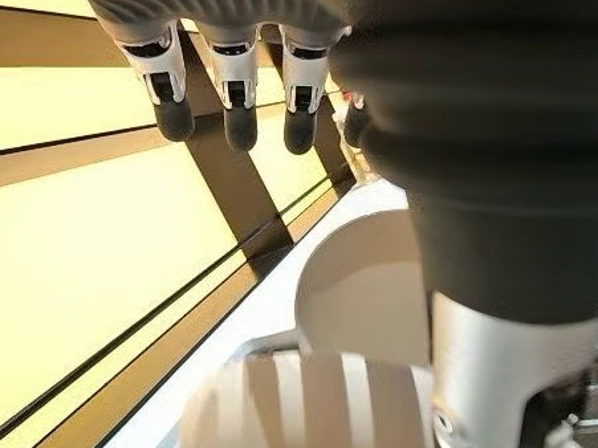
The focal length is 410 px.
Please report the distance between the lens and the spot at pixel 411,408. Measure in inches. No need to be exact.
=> About 5 inches.
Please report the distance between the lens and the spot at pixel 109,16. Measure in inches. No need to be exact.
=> About 4 inches.
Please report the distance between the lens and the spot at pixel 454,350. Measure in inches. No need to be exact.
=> About 3 inches.
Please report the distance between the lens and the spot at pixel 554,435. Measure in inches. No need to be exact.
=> About 3 inches.
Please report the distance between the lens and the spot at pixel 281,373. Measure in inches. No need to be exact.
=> About 6 inches.
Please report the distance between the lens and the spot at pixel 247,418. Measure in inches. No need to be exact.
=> About 6 inches.
